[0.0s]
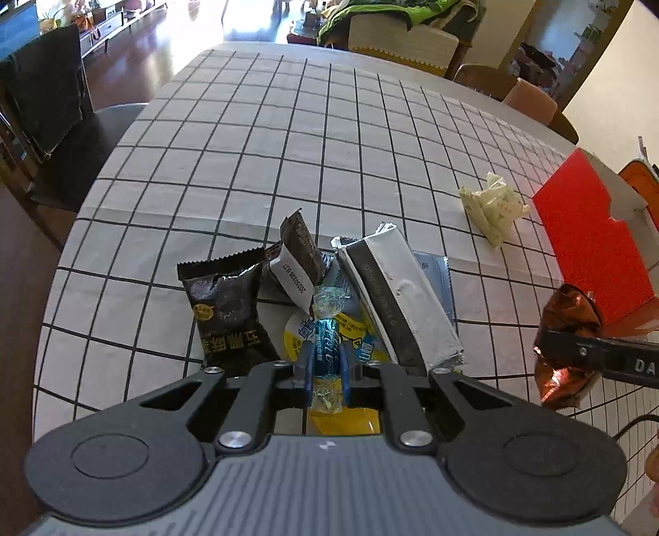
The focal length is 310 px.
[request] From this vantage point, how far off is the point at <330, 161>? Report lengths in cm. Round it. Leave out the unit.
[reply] 28
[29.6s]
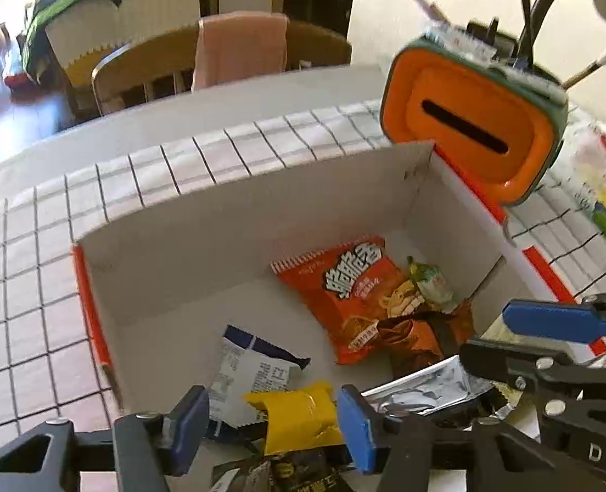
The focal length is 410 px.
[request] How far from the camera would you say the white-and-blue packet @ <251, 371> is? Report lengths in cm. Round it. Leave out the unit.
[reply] 27
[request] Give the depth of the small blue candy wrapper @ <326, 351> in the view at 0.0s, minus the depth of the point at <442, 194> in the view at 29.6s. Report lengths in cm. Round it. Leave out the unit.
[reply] -19
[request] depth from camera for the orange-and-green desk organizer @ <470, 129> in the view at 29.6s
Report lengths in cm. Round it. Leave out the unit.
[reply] 38
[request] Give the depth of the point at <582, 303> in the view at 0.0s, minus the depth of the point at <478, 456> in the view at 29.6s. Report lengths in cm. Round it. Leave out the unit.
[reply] 8
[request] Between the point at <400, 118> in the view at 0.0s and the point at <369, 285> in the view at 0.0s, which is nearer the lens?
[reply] point at <369, 285> in the view at 0.0s
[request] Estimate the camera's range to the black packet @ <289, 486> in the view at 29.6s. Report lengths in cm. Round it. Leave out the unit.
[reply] 21
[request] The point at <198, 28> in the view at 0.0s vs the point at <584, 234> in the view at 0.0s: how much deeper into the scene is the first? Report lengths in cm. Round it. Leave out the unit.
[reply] 187
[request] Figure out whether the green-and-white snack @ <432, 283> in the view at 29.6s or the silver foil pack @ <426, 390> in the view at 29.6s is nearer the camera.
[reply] silver foil pack
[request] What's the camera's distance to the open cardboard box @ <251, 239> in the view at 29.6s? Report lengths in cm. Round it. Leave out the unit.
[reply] 30
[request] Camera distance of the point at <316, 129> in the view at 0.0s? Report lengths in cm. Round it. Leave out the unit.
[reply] 31
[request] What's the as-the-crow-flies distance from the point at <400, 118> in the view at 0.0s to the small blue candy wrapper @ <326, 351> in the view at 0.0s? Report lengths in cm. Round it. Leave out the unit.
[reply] 34
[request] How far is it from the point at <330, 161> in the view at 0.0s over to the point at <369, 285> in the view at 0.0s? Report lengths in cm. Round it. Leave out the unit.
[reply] 15
